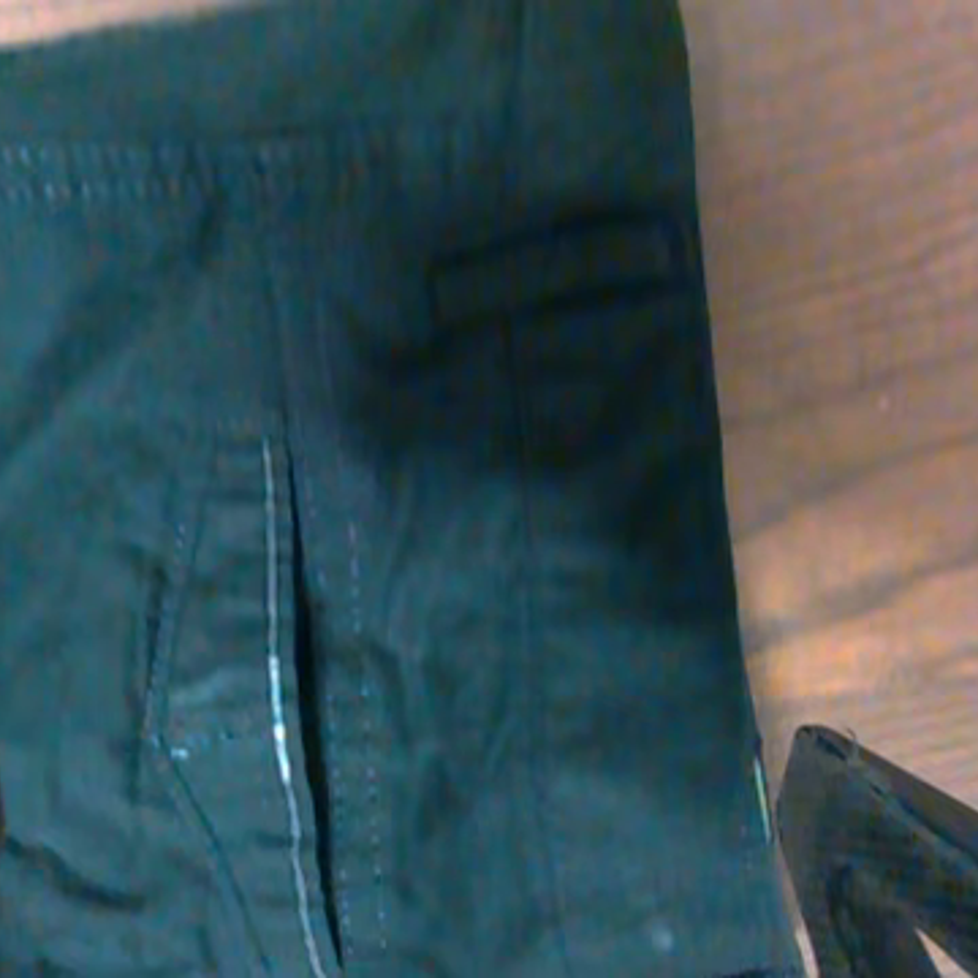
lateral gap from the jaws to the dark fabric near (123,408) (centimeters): 5.6 to the left
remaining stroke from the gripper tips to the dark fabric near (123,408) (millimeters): 105
